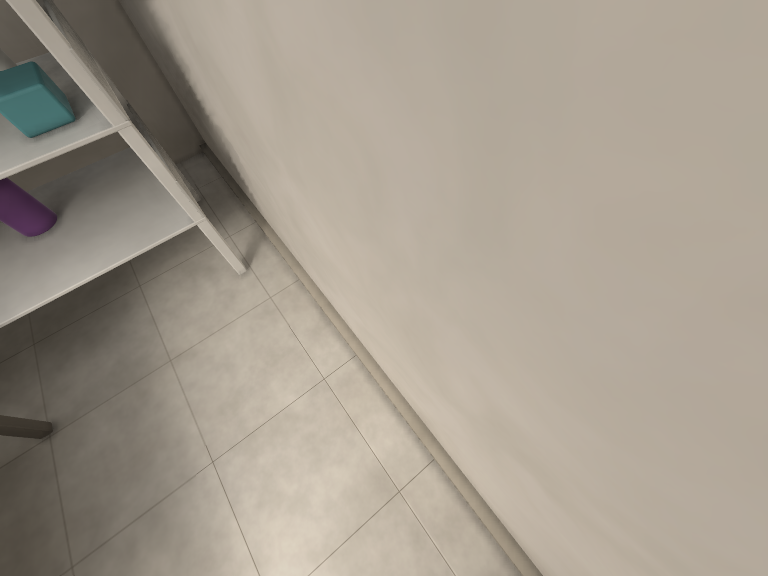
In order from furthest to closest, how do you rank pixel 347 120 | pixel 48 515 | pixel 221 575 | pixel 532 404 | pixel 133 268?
pixel 133 268 > pixel 48 515 > pixel 221 575 > pixel 532 404 > pixel 347 120

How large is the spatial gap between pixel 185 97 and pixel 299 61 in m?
1.934

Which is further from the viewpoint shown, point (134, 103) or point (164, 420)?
point (134, 103)

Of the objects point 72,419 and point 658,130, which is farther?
point 72,419

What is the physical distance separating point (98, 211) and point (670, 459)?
2224 mm

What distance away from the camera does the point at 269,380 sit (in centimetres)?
159.8

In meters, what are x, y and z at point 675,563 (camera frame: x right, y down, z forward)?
(0.324, 0.306, 0.351)

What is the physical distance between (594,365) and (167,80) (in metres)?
2.905

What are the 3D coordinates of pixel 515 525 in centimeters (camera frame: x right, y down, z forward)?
(41.9, 75.7, 100.6)

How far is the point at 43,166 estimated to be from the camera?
205.6 cm

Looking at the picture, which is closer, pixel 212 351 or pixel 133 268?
pixel 212 351

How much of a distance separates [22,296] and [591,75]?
6.769 feet

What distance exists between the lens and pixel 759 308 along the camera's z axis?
0.154 m

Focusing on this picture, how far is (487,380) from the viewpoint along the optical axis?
0.498 m

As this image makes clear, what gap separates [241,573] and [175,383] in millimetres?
898

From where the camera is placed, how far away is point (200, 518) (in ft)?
4.334

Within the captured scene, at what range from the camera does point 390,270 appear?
22.81 inches

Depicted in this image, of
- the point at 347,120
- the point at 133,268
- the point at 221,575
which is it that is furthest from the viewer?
the point at 133,268

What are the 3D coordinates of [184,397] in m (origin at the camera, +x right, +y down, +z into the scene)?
(-1.000, 0.549, 1.581)

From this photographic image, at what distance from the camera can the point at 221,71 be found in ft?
2.519

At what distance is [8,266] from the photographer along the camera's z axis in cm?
145.7

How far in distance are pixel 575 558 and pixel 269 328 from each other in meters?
1.536

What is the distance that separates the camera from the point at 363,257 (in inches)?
26.67
